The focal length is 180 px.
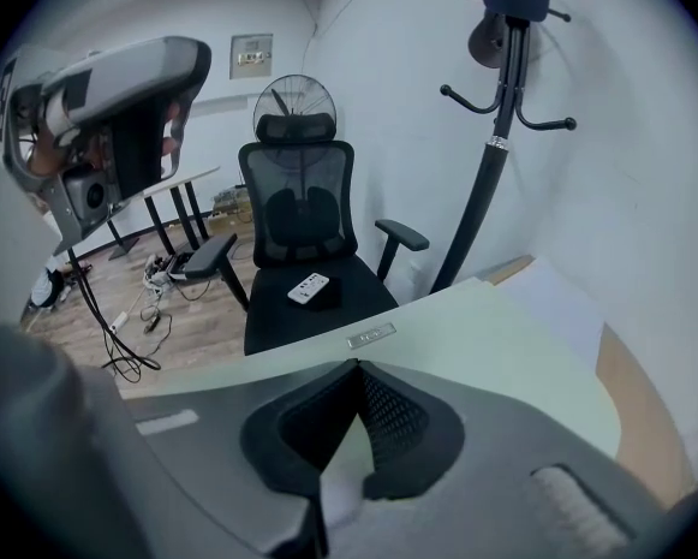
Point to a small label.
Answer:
(371, 334)

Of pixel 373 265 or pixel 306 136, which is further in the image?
pixel 373 265

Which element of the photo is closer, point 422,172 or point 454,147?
point 454,147

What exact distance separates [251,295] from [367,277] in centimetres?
44.6

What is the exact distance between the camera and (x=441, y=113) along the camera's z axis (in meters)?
0.45

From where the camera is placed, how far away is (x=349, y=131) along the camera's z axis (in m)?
1.06

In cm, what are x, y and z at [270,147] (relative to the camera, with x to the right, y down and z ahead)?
(-34.5, -56.7, 65.2)

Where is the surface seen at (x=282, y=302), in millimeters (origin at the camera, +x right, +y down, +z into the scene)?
(-226, 79, 606)

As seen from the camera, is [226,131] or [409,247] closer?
[409,247]

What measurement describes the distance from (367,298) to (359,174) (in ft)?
2.90

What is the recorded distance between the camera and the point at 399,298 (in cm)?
102.2

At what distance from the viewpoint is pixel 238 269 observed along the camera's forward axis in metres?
1.40

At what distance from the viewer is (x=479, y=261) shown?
1.686ft

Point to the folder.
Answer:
(478, 332)

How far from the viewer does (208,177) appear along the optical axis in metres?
1.72

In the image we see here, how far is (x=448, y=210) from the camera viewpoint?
1.899 feet

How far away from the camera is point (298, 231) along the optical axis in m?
0.77

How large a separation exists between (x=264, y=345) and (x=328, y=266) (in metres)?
0.42

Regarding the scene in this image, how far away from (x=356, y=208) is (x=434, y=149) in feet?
2.48
